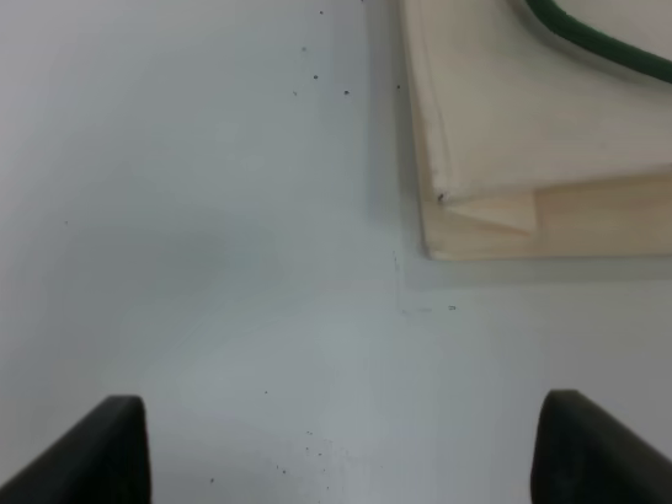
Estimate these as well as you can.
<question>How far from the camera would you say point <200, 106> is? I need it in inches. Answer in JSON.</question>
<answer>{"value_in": 17.6}</answer>
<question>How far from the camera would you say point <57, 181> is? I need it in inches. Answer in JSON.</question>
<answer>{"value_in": 16.3}</answer>
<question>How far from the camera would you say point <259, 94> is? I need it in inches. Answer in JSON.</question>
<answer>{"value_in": 17.9}</answer>
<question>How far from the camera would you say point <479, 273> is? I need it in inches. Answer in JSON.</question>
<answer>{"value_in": 15.4}</answer>
